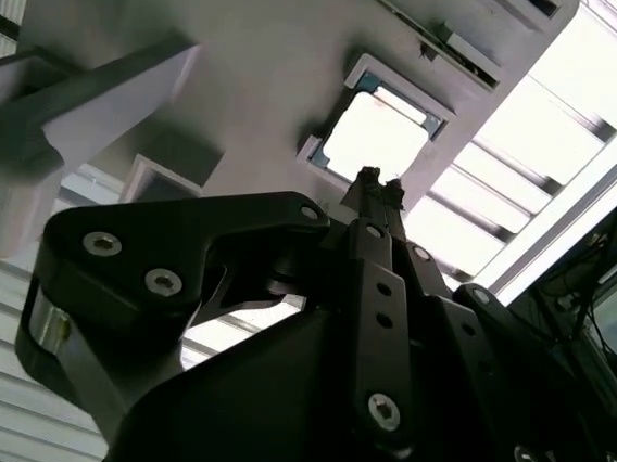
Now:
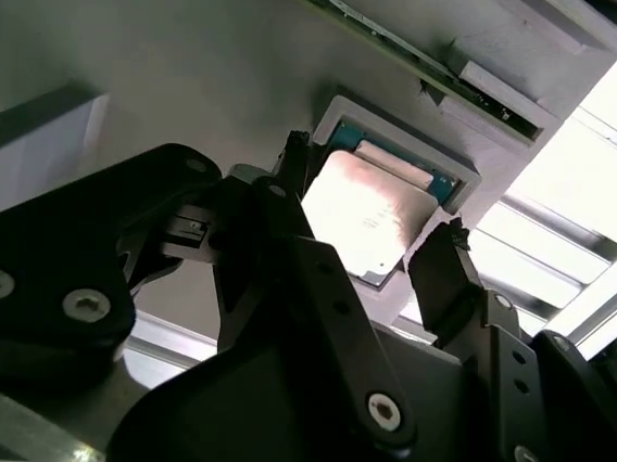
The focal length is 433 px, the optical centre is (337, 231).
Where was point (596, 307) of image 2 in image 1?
[542, 234]
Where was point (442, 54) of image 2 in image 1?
[436, 30]
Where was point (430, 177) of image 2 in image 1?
[424, 116]
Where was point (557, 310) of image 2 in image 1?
[513, 235]
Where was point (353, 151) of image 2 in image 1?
[372, 93]
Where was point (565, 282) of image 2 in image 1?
[519, 212]
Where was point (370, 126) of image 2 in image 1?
[385, 76]
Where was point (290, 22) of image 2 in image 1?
[335, 1]
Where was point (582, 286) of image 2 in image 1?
[532, 216]
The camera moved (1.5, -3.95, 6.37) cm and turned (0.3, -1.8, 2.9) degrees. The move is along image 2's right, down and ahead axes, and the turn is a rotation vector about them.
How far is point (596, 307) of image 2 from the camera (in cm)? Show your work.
Same point in image 1: (542, 234)
Lens distortion: small
Without the rotation = (542, 234) rotated by (-0.3, 1.8, -2.9) degrees = (559, 225)
Shift in y = 225 - 307 = -82 px
Pixels from centre = 225 - 231 = -6 px
Depth = (focal length × move down - pixels from centre × move ahead) / shift = (433 × (-3.95) - (-6) × 6.37) / (-82) = (-1710.35 - (-38.22)) / (-82) = -1672.13 / (-82) = 20.4 cm
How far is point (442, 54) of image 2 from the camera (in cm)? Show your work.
Same point in image 1: (436, 30)
Lens distortion: small
Without the rotation = (436, 30) rotated by (-0.3, 1.8, -2.9) degrees = (440, 26)
Shift in y = 26 - 54 = -28 px
Pixels from centre = 26 - 231 = -205 px
Depth = (focal length × move down - pixels from centre × move ahead) / shift = (433 × (-3.95) - (-205) × 6.37) / (-28) = (-1710.35 - (-1305.85)) / (-28) = -404.5 / (-28) = 14.4 cm
